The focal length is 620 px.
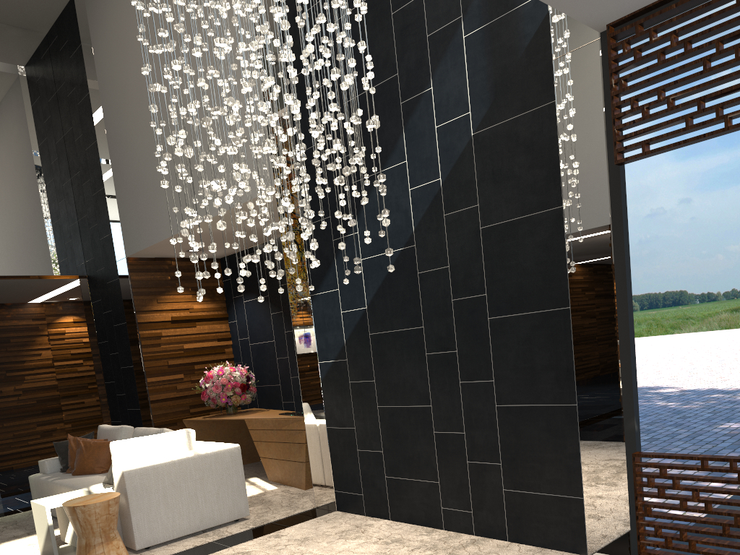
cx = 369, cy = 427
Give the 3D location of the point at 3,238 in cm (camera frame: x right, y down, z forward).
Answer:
(-467, -241, 793)

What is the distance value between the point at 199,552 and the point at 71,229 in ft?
19.5

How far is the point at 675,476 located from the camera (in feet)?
10.4

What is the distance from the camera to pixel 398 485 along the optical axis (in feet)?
15.8

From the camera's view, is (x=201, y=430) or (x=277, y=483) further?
(x=201, y=430)

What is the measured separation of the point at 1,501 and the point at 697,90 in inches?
322

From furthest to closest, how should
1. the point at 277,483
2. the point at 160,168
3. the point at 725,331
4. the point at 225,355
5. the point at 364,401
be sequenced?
the point at 225,355 → the point at 277,483 → the point at 364,401 → the point at 160,168 → the point at 725,331

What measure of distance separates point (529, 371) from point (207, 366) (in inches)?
220

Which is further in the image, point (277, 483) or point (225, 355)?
point (225, 355)

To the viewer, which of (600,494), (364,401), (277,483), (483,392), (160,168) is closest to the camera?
(160,168)

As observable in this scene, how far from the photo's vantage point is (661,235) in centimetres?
311

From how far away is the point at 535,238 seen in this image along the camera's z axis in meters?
3.62

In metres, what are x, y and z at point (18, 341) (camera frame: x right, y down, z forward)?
(-6.03, -1.47, 10.68)

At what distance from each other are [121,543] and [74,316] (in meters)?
8.10

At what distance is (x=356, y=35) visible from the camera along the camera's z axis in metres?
4.34

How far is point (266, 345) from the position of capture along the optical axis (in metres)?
8.04

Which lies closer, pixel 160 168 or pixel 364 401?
pixel 160 168

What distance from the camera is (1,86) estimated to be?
7.89 meters

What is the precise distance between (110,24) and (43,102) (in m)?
1.94

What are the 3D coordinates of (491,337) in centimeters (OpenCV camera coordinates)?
(77, -57, 396)

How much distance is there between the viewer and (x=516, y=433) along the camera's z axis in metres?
3.94

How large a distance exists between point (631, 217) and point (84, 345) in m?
10.5

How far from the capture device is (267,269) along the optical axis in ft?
25.4
